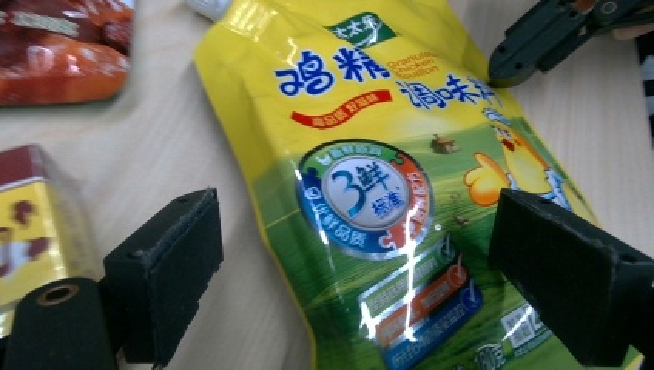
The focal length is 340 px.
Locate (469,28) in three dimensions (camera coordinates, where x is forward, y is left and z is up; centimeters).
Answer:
(18.9, -8.1, 8.9)

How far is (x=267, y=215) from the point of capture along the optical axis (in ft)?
0.35

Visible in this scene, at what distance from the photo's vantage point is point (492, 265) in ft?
0.29

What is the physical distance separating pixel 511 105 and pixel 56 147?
0.19 metres

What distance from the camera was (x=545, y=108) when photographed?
17.3cm

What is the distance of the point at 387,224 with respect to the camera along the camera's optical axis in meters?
0.10

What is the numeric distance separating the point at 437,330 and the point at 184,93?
0.399ft

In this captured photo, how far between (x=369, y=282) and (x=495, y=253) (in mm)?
35

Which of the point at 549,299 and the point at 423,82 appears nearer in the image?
the point at 549,299

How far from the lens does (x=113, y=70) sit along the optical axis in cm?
12.1

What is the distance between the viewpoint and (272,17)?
0.14m

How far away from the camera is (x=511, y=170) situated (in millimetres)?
120

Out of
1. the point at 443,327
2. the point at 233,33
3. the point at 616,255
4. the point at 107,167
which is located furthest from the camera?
the point at 233,33

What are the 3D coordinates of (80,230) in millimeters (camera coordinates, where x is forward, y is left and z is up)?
(96, 71, -13)

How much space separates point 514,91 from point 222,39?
0.15 m

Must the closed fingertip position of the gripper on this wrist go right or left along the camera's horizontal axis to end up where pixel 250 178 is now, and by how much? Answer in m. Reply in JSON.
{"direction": "left", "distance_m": 0.035}

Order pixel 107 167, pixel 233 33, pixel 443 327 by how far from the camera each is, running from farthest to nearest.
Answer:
1. pixel 233 33
2. pixel 107 167
3. pixel 443 327

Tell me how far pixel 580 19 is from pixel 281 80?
12.6cm

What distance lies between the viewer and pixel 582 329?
0.212 feet

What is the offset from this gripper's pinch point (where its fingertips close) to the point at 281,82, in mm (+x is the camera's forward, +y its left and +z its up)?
(9, 26, 45)

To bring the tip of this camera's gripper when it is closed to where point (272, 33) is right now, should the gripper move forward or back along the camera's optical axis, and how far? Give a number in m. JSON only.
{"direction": "forward", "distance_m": 0.021}

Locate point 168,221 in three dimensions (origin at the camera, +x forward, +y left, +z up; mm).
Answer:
(72, 34, -8)

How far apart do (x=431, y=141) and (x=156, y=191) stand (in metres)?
0.10

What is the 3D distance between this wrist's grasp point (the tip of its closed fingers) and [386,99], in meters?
0.04

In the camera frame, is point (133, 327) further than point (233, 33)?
No

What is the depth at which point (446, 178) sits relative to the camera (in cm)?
10.9

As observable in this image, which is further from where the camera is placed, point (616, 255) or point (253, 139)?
point (253, 139)
